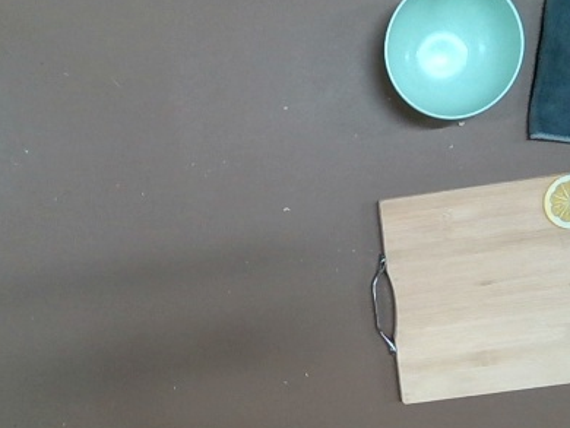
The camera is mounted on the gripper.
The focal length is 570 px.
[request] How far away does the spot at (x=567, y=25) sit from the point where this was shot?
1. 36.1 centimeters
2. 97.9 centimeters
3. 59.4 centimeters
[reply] 3
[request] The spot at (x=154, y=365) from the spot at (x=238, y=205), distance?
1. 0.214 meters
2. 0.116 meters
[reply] 1
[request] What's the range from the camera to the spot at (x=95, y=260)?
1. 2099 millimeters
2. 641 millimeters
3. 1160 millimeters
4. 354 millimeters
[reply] 2
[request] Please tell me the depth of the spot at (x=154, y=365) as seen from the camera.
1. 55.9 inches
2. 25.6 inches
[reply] 2
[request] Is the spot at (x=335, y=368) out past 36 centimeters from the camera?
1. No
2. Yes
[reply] 2
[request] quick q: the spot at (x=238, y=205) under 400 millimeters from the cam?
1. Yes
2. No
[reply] 2
